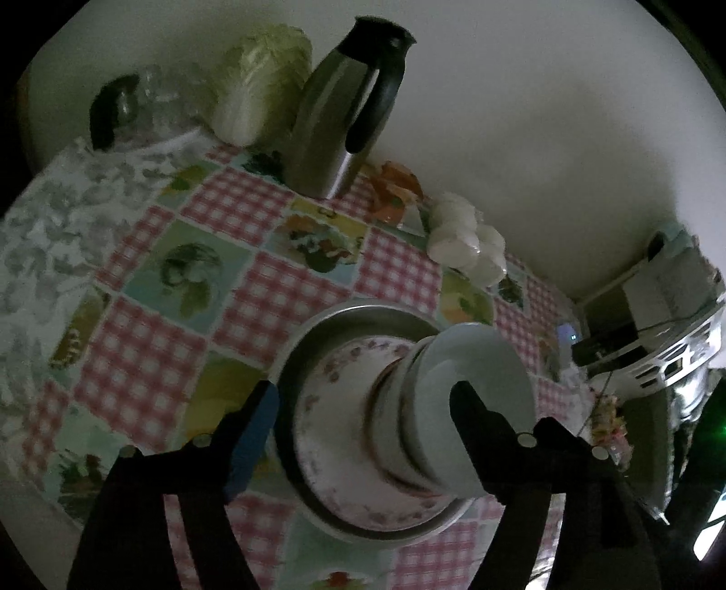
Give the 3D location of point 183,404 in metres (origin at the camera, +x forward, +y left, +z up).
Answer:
(0.208, 0.164, -0.085)

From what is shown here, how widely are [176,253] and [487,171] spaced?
558 millimetres

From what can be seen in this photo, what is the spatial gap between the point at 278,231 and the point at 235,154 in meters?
0.186

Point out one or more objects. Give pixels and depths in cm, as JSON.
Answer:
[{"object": "white bowl", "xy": [476, 371], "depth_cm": 19.2}]

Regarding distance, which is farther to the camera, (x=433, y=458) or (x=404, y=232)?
(x=404, y=232)

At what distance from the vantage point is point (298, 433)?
0.629ft

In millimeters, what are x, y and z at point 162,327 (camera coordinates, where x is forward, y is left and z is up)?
(226, 198, -16)

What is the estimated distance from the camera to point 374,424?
0.175 m

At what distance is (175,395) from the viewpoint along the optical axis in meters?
0.208

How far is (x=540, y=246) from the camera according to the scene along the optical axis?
583 mm

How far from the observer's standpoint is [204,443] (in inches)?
2.62

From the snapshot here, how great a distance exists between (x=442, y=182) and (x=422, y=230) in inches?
7.50

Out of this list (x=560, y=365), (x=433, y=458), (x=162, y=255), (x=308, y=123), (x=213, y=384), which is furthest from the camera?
(x=560, y=365)

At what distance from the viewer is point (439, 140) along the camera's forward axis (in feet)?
1.463

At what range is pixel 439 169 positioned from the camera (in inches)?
19.60

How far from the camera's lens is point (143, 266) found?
0.237 meters

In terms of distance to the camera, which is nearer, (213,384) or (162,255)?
(213,384)

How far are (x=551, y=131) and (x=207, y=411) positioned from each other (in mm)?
684
